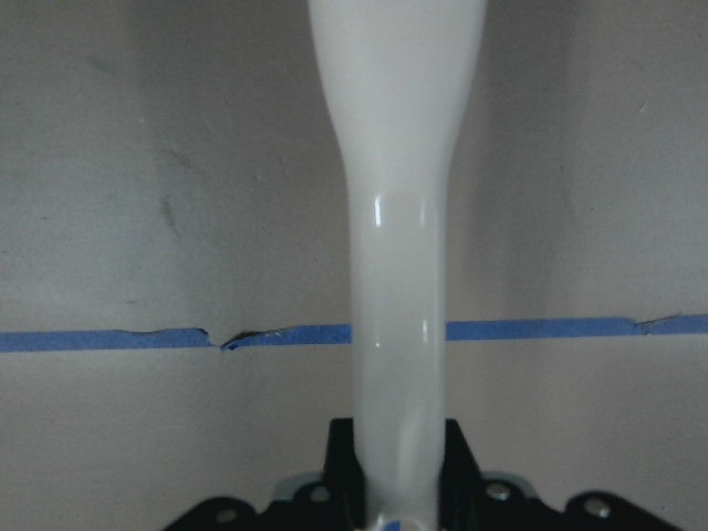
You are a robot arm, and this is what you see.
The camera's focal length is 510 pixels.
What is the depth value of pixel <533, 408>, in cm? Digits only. 24.8
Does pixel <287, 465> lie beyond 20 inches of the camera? no
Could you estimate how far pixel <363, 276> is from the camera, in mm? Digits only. 119
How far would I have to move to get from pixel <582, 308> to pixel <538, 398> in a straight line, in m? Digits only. 0.051
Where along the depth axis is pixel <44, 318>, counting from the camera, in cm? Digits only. 22.3
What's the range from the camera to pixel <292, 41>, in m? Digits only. 0.182
